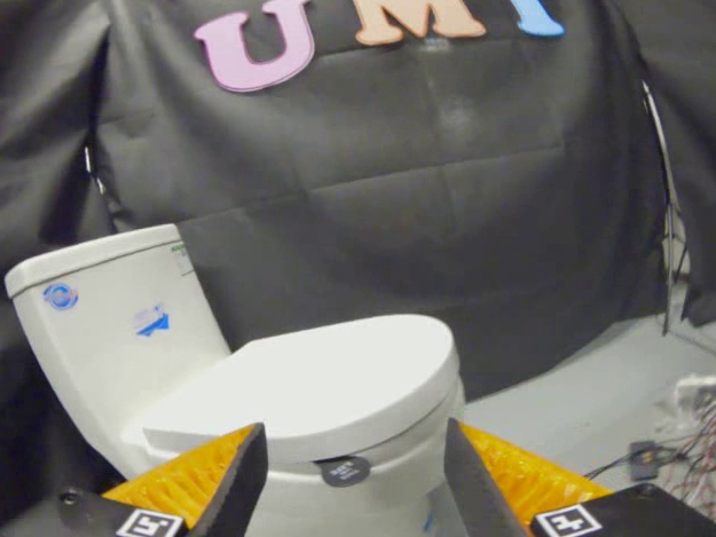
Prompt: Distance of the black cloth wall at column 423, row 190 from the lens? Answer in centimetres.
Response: Approximately 85.0 centimetres.

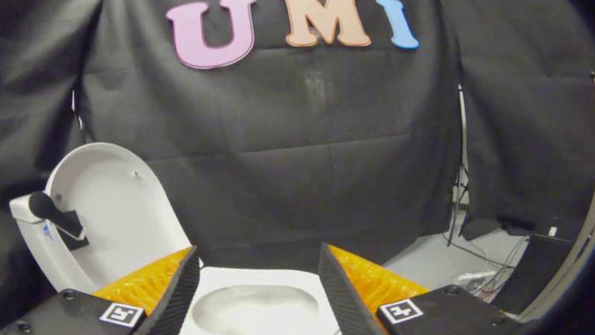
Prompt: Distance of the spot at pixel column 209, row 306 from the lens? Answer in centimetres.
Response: Approximately 45.9 centimetres.

